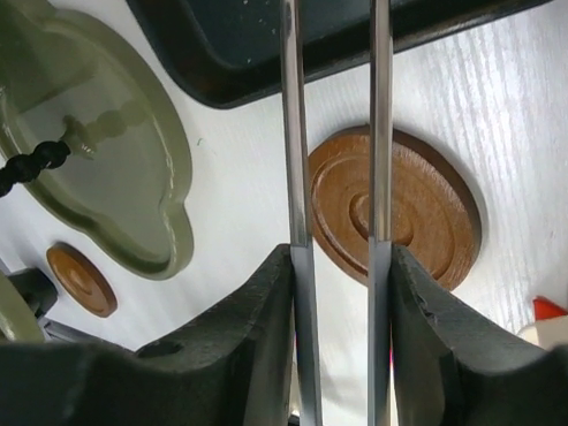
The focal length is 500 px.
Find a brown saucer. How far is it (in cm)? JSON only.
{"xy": [76, 273], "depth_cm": 60.1}
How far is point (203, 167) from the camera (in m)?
0.355
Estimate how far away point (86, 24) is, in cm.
32.7
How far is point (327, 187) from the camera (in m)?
0.287
